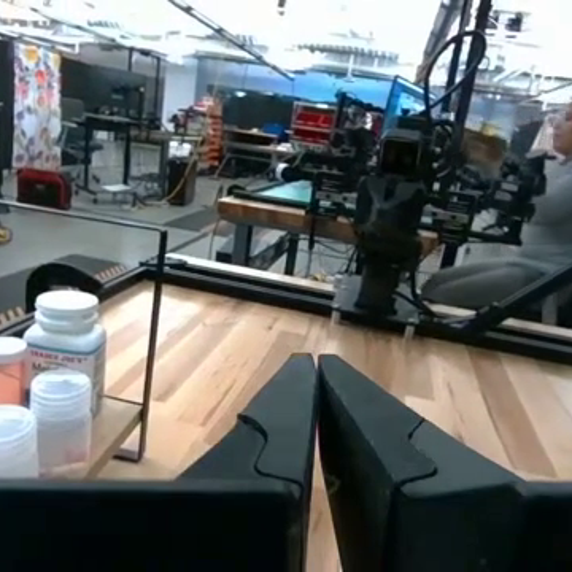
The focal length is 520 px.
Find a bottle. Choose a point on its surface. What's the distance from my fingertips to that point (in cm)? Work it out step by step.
Where the fingertips would meet: pixel (324, 380), depth ~ 11.0 cm
Bottle: pixel (67, 336), depth ~ 34.1 cm
Ahead = object depth - fingertip depth = 34.1 - 11.0 = 23.1 cm
Right of the fingertips ~ -14.9 cm
Down from the fingertips ~ 1.1 cm
Straight-line distance = sqrt(ahead**2 + right**2 + down**2) = sqrt(23.1**2 + (-14.9)**2 + 1.1**2) = 27.5 cm
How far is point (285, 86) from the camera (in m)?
4.85
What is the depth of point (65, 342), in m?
0.34
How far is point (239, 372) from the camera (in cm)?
56.9
